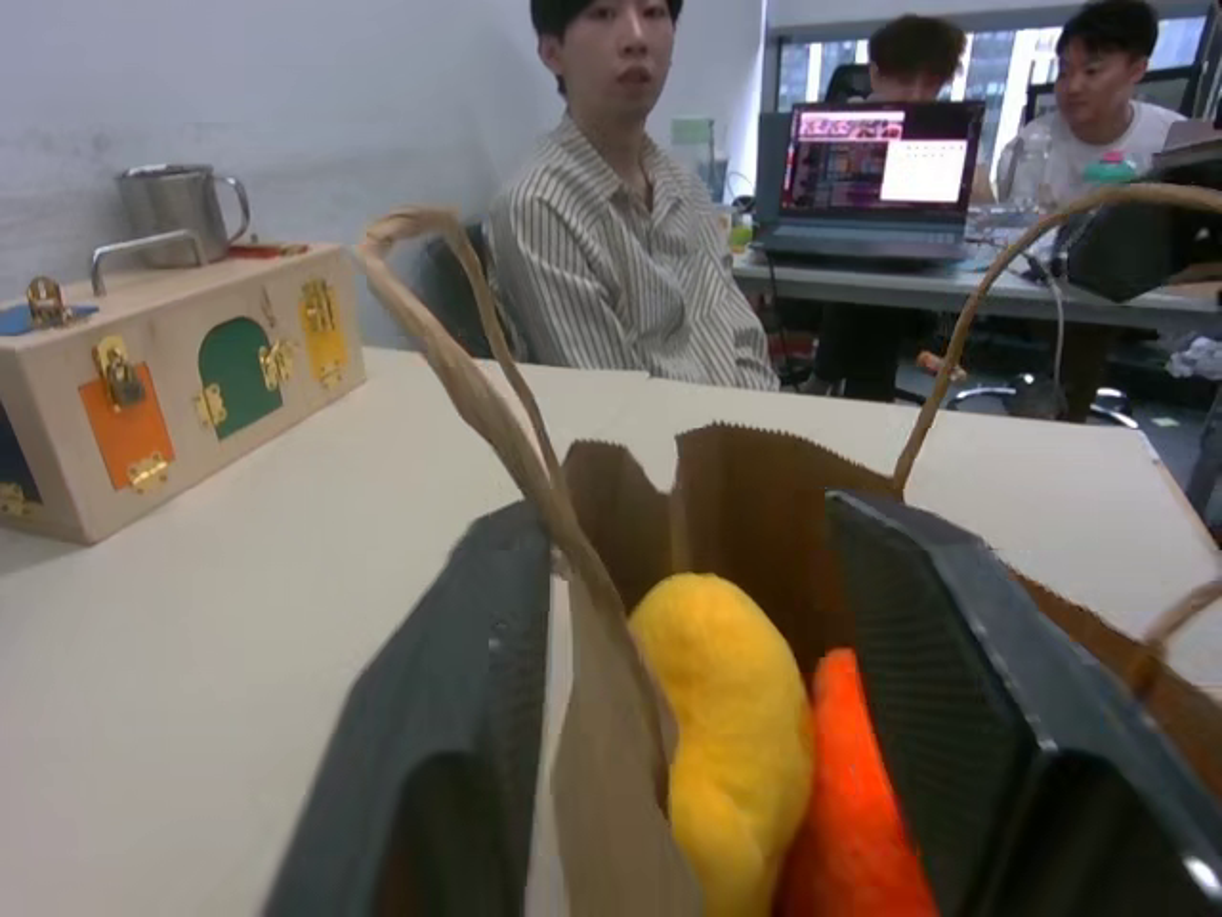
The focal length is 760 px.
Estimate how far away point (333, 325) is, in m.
0.824
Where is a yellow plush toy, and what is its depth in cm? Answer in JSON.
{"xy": [728, 673], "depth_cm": 19.2}
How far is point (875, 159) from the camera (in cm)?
130.3
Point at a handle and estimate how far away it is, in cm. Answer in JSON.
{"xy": [180, 237], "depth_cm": 74.5}
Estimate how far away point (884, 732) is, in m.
0.084
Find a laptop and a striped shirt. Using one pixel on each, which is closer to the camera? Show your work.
Laptop: pixel (875, 172), depth ≈ 131.1 cm
Striped shirt: pixel (608, 285), depth ≈ 98.9 cm
Compare the depths: 98.9 < 131.1
Closer to the camera: striped shirt
